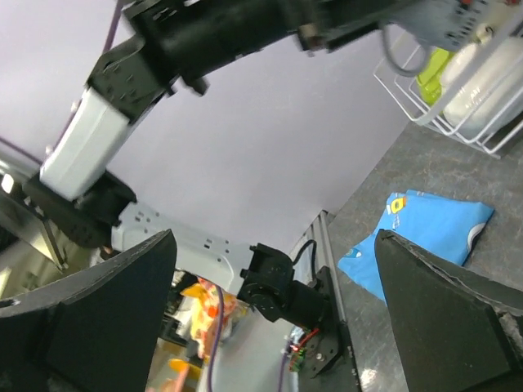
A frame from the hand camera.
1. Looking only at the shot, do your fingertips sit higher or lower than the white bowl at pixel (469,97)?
In the shot, the fingertips appear lower than the white bowl at pixel (469,97).
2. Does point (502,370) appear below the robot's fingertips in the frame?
Yes.
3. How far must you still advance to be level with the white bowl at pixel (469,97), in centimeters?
Roughly 24.0 cm ahead of the tips.
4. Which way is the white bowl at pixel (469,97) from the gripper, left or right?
For the white bowl at pixel (469,97), it's right.
